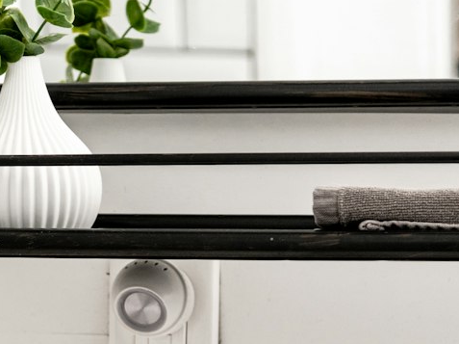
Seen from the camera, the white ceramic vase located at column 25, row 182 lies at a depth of 1.2 m.
